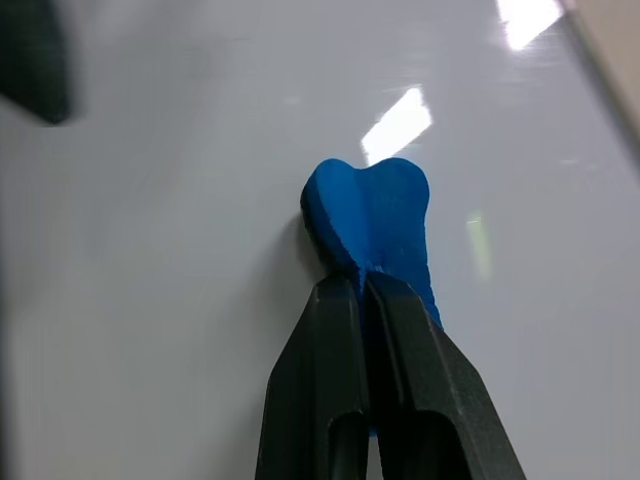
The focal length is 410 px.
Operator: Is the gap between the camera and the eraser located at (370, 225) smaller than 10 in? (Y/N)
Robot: Y
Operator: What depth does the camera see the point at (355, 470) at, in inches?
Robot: 2.4 in
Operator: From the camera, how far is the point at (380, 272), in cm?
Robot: 9.6 cm
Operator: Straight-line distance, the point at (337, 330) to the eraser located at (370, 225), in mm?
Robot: 45 mm
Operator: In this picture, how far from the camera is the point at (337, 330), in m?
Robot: 0.069 m
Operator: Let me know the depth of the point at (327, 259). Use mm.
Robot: 105 mm
